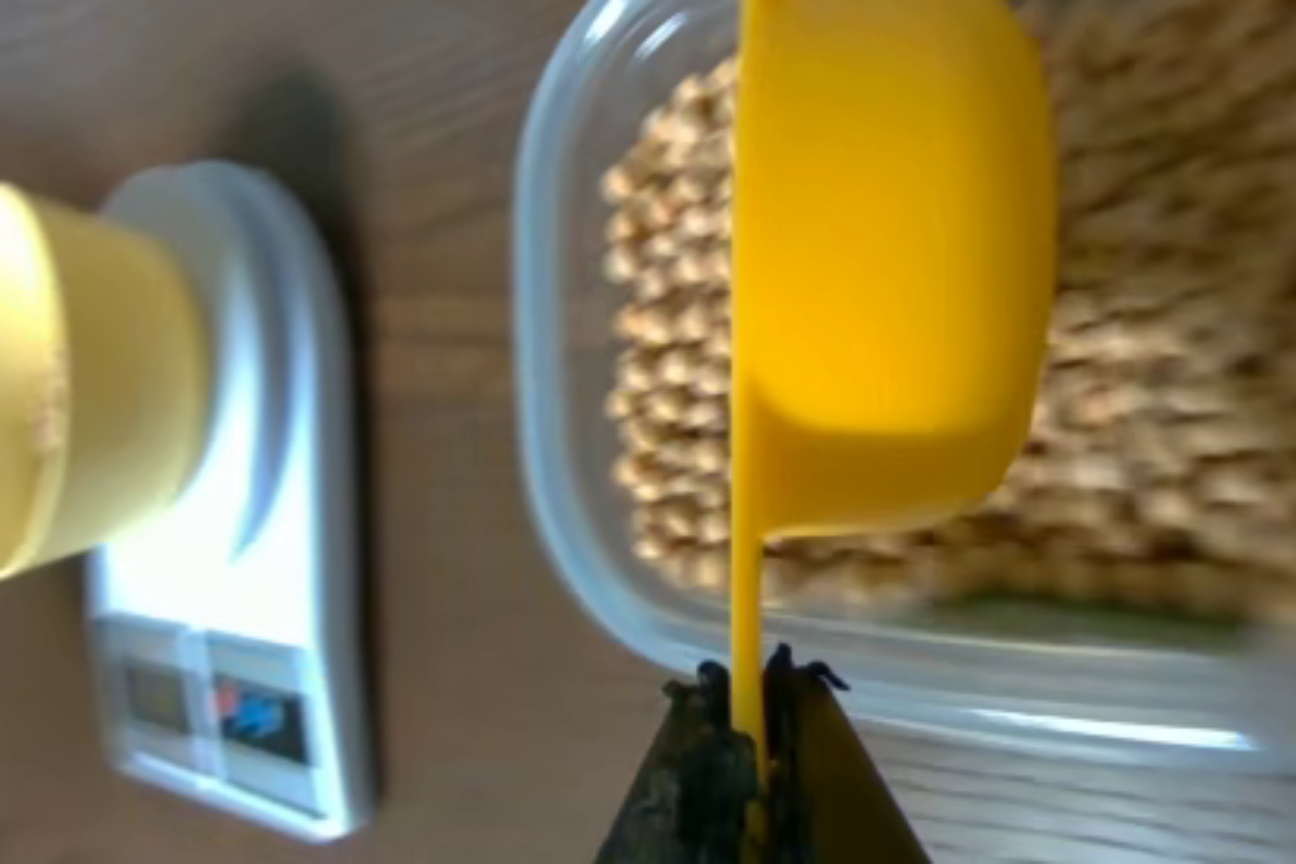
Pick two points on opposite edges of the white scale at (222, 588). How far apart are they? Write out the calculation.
True size: about 21.9 cm
Edge pixels: (200, 164), (235, 813)
Size in pixels = sqrt((235 - 200)^2 + (813 - 164)^2) = 650 px
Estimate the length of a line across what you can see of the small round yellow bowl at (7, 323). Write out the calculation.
True size: about 10.2 cm
Edge pixels: (58, 203), (58, 556)
Size in pixels = 556 - 203 = 353 px
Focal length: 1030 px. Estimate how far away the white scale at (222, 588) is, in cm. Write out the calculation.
Distance = focal length * true size / size in pixels = 1030 * 21.9 / 650 = 34.7 cm
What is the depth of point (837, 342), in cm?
9.2
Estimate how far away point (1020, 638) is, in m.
0.13
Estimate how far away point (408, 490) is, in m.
0.32
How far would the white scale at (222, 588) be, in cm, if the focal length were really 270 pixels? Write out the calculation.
Distance = focal length * true size / size in pixels = 270 * 21.9 / 650 = 9.1 cm
